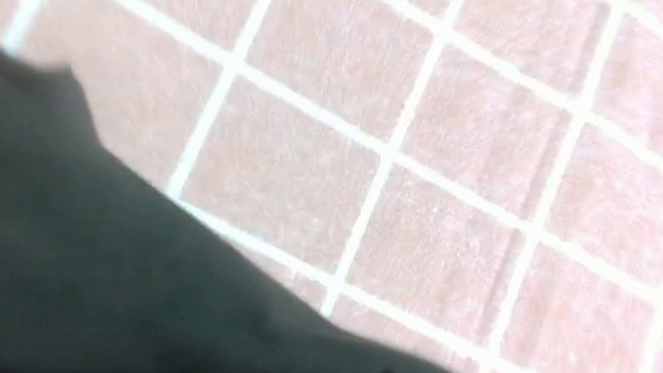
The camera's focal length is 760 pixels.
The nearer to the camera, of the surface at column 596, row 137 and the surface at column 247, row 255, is the surface at column 247, row 255.
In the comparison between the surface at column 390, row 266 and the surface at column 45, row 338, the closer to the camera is the surface at column 45, row 338.
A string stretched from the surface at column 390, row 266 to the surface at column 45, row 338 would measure 0.087 metres.
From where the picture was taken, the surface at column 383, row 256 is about 0.199 metres away.
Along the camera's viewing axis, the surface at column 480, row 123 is 0.216 metres out.
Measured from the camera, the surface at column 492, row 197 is 0.213 metres away.
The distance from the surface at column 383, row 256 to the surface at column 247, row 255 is 0.036 metres.
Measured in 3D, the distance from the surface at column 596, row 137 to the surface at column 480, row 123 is 0.038 metres.
